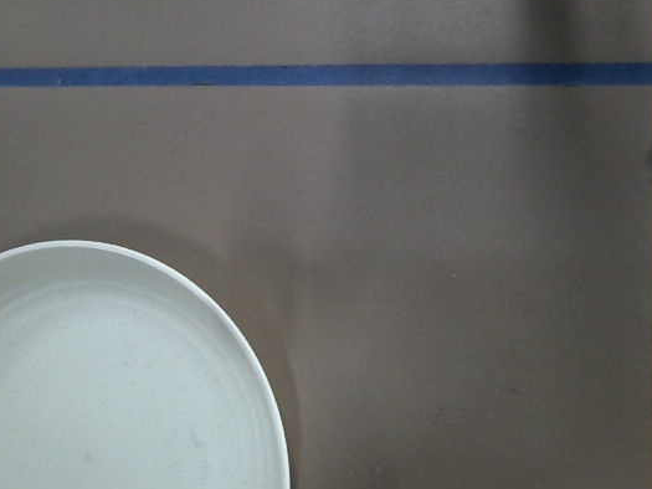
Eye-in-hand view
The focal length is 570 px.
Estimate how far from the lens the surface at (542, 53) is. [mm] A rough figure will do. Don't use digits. two hundred fifty-four millimetres
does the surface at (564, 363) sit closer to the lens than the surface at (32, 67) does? yes
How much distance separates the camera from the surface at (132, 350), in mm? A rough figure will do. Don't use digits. two hundred seventy-three millimetres
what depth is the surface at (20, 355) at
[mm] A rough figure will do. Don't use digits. two hundred seventy-eight millimetres
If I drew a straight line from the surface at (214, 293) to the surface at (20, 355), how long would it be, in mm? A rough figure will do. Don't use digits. ninety-nine millimetres
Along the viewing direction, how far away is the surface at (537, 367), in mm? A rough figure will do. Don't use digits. two hundred forty-seven millimetres
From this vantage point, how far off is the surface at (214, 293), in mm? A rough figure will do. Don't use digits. two hundred seventy-two millimetres
